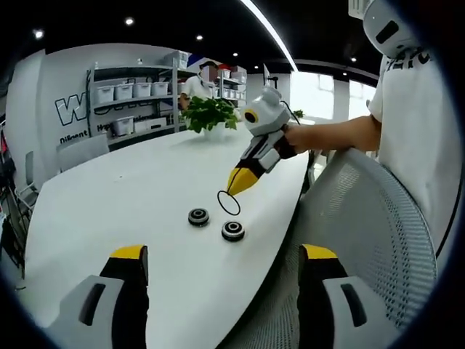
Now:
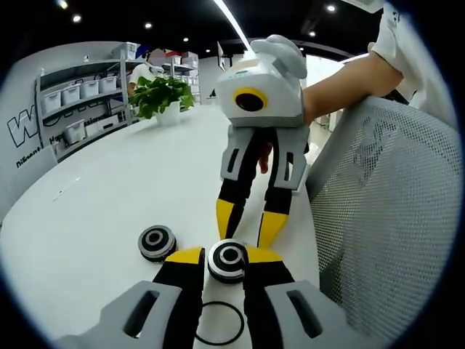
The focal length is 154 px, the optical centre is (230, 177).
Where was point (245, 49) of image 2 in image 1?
[292, 69]
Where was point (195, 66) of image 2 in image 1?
[243, 81]
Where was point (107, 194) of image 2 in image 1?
[166, 186]
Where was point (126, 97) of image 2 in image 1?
[176, 103]
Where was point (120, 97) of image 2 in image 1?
[170, 101]
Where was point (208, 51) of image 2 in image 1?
[256, 67]
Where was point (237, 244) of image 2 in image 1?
[239, 223]
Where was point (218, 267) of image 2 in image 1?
[226, 230]
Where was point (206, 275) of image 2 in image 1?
[220, 235]
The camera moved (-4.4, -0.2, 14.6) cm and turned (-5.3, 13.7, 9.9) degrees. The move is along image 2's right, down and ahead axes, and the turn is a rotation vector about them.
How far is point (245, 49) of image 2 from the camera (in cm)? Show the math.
Match in image 1: (292, 69)
Lens distortion: too large to triangulate
Estimated depth ≈ 405.7 cm
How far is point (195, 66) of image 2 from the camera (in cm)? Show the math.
Match in image 1: (243, 81)
Lens distortion: too large to triangulate
Estimated depth ≈ 355.1 cm
